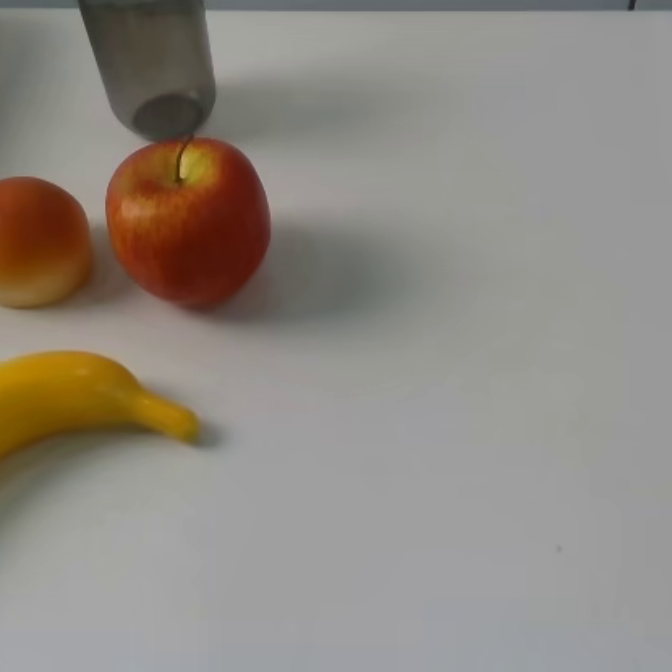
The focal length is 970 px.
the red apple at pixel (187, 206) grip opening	0.076 metres
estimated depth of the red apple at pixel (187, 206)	0.446 metres
